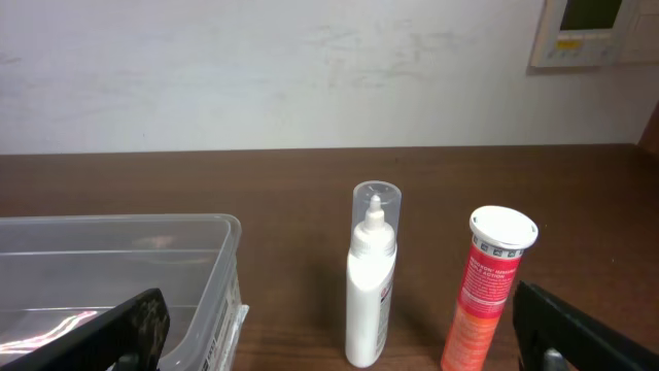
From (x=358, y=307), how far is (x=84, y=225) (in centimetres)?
22.5

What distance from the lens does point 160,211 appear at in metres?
0.452

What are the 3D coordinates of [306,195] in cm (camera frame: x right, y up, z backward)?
(-2.9, -1.6, -48.1)

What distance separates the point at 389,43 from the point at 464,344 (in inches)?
18.09

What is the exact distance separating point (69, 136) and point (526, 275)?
2.520 ft

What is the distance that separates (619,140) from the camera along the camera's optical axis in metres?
0.605

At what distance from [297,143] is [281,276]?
1.092 feet

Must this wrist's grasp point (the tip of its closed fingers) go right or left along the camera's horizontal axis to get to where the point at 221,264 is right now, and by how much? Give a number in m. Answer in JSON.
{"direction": "left", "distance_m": 0.068}

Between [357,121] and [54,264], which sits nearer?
[54,264]

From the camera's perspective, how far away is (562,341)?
0.068 m

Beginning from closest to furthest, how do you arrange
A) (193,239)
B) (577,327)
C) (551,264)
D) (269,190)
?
1. (577,327)
2. (193,239)
3. (551,264)
4. (269,190)

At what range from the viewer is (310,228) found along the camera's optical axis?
0.413 m

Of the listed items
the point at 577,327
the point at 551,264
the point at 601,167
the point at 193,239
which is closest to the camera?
the point at 577,327

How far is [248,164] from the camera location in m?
0.576

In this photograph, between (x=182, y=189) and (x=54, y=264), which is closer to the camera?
(x=54, y=264)

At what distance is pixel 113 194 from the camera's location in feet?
1.635

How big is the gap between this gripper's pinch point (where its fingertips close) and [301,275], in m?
0.256

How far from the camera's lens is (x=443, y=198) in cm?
46.5

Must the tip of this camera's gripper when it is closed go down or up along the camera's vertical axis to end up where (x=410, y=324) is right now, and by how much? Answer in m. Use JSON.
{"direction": "down", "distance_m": 0.086}

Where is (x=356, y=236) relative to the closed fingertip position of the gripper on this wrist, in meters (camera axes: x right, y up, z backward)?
(0.020, 0.001, -0.123)

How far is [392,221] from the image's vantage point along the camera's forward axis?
0.718 ft

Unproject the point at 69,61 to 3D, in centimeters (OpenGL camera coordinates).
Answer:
(-43.5, 20.8, -56.0)

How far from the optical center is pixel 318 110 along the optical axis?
1.953ft

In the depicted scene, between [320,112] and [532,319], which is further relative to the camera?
[320,112]

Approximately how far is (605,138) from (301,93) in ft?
1.834

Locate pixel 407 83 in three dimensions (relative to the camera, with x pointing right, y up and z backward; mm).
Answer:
(137, 170, -567)

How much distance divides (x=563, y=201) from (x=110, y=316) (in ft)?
1.730
